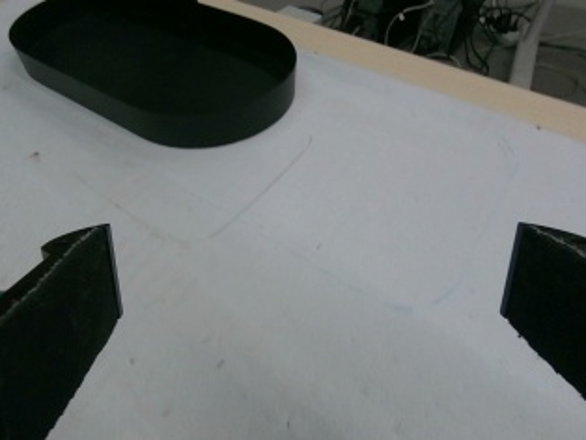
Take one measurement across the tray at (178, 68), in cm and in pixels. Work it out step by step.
Real size ≈ 23.8 cm
Opposite edges: (28, 73), (293, 73)
Size in pixels = 293 - 28 = 265 px
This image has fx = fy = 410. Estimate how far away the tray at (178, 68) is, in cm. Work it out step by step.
Depth = focal length × real size / size in pixels = 410 × 23.8 / 265 = 36.8 cm
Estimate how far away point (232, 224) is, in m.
0.254
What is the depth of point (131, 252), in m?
0.244
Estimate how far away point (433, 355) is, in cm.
19.7
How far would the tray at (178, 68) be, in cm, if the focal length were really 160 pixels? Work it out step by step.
Depth = focal length × real size / size in pixels = 160 × 23.8 / 265 = 14.4 cm
